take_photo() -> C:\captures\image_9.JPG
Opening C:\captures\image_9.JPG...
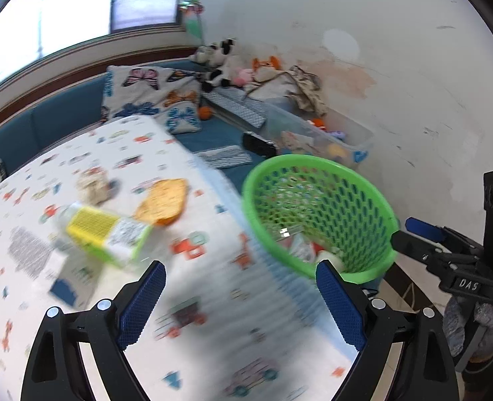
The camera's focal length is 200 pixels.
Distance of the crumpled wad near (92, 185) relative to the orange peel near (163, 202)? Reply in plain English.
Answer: They're about 10.7 cm apart.
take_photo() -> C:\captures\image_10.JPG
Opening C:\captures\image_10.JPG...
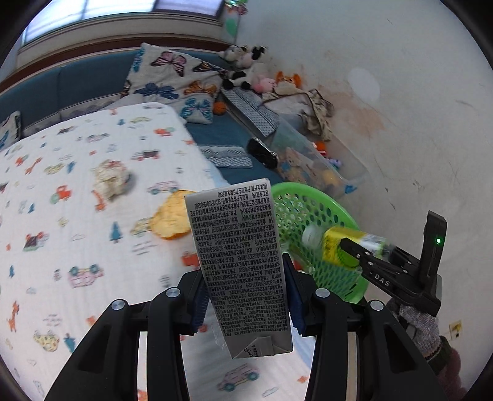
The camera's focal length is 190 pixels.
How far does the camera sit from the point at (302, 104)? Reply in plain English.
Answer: Estimated at 85.2 cm.
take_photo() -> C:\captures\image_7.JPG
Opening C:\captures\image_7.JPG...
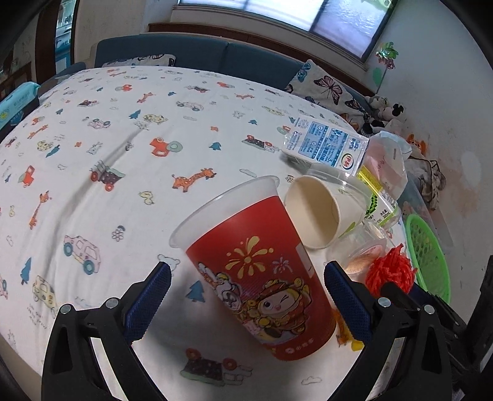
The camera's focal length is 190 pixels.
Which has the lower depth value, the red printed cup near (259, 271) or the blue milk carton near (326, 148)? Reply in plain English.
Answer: It looks like the red printed cup is nearer.
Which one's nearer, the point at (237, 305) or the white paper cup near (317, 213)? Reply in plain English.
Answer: The closer one is the point at (237, 305).
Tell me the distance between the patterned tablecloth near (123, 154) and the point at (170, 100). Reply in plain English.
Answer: 16.7 cm
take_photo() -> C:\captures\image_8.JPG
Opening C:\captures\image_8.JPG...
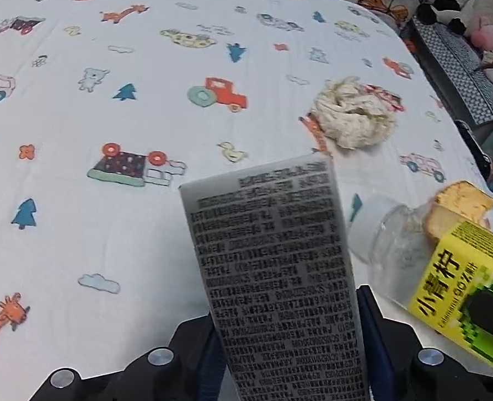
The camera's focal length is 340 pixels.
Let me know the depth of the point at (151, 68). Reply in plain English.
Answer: 24.5 cm or so.
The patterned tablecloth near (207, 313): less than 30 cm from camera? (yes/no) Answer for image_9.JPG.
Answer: Yes
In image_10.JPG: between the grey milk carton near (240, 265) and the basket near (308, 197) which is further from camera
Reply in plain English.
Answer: The basket is the more distant one.
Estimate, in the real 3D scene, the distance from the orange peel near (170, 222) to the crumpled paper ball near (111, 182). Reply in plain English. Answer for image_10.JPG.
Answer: About 9.9 cm apart.
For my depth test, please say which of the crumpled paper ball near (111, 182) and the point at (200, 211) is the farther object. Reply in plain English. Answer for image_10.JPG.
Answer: Looks like the crumpled paper ball near (111, 182).
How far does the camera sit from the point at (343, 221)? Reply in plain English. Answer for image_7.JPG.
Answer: Maybe 15.9 cm.
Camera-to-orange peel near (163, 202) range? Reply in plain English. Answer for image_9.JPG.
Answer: Close to 25.4 cm.
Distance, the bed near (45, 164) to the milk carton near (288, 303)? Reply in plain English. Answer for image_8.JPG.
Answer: Just about 17.0 cm.
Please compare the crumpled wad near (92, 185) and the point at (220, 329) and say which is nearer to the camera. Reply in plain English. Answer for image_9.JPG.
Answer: The point at (220, 329) is closest.
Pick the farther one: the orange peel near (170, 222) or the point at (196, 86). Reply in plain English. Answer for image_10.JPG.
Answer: Looks like the point at (196, 86).
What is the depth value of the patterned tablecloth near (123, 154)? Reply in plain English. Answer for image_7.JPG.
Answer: Depth: 19.6 cm.
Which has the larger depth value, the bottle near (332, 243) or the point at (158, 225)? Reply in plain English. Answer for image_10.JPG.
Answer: The bottle near (332, 243) lies farther out.
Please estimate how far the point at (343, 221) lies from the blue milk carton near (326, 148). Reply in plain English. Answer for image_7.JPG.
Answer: Approximately 10.6 cm.
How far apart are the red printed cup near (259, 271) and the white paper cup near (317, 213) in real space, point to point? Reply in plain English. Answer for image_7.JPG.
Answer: Estimated: 12.5 cm.
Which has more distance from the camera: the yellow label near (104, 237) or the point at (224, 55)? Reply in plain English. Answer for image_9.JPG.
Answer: The point at (224, 55).
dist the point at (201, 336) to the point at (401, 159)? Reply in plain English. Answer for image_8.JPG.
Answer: It comes to 24.2 cm.
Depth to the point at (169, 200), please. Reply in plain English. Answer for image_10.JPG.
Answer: Maybe 24.7 cm.
